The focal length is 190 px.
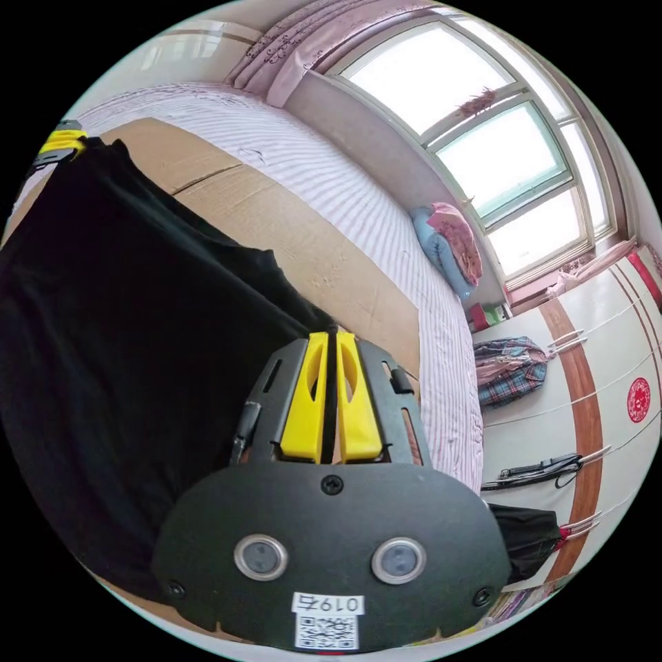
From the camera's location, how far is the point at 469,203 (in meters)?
1.35

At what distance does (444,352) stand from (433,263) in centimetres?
75.4

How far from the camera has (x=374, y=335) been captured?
17.58 inches

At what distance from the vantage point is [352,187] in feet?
2.65

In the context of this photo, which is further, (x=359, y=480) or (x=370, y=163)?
(x=370, y=163)

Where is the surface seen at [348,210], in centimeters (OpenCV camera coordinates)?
(6.4, -48.4, 66.2)

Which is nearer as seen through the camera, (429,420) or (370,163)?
(429,420)

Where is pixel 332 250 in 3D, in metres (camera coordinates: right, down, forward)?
(-0.001, -0.211, 0.457)

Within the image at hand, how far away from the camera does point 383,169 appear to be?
119.3 cm

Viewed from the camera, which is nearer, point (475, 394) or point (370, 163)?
point (475, 394)

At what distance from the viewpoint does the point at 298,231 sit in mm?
408

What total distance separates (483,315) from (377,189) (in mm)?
1909

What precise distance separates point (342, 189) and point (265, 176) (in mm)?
444

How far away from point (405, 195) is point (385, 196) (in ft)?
1.16

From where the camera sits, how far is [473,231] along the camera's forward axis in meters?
1.39

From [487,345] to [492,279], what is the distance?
0.80m

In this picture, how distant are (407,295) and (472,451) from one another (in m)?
0.81

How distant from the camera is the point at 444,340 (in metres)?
0.82

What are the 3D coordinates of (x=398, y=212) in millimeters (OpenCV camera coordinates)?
(478, -877, 1181)

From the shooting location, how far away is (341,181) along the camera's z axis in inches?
30.32

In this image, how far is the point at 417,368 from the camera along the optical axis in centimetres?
52.9

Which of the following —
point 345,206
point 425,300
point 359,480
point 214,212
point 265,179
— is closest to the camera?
point 359,480

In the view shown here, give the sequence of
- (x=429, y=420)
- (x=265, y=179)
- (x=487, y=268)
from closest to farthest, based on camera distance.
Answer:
(x=265, y=179)
(x=429, y=420)
(x=487, y=268)
